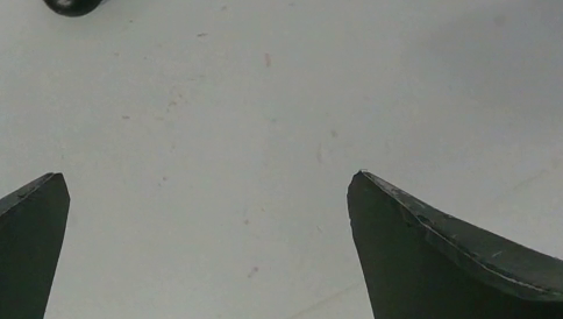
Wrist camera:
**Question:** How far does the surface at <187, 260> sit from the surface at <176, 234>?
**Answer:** Approximately 0.6 inches.

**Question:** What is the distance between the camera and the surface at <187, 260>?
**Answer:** Approximately 10.7 inches.

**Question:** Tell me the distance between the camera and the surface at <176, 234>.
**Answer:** Approximately 10.7 inches.

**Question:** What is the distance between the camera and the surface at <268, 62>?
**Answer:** Approximately 10.0 inches.

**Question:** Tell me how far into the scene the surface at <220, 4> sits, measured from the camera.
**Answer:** Approximately 10.0 inches.

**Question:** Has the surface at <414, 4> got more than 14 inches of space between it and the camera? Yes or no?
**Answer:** No.

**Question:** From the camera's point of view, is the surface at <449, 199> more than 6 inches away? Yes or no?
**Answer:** Yes.

